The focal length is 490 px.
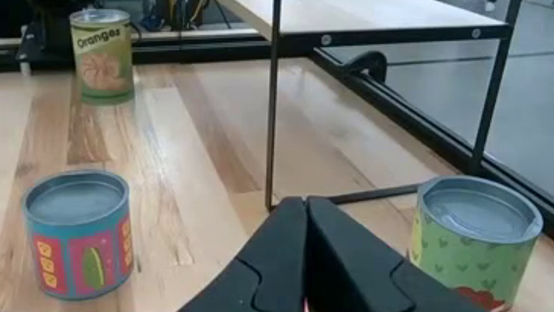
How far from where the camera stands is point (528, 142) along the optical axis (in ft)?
8.35

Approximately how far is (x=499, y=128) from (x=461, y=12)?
98.19 inches

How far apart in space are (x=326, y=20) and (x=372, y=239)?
311mm

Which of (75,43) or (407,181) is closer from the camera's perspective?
(407,181)

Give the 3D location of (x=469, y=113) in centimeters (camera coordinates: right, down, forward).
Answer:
(110.7, -24.9, 287.0)

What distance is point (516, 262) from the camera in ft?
0.86

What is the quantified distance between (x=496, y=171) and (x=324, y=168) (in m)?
0.16

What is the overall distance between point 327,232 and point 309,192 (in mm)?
349

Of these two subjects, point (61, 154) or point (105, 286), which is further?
point (61, 154)

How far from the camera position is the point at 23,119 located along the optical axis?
1.732ft

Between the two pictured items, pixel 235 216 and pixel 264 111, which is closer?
pixel 235 216

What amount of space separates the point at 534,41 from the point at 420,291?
191.44 inches

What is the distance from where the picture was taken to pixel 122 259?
318 millimetres

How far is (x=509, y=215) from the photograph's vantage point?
0.28 m

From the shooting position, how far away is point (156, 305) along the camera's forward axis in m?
0.31

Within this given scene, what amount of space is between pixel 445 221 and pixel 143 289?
0.19 meters

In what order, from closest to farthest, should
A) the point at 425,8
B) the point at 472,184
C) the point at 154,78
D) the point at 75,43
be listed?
the point at 472,184 → the point at 425,8 → the point at 75,43 → the point at 154,78

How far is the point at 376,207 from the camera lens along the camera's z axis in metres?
0.42

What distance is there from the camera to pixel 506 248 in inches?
10.04

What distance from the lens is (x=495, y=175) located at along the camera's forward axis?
1.487 feet

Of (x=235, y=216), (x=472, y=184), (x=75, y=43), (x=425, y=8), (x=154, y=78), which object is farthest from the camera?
(x=154, y=78)

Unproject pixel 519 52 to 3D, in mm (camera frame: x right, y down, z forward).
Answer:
(1957, -840, 4000)

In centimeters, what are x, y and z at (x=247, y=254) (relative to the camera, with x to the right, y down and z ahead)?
(-0.5, 1.5, 7.5)
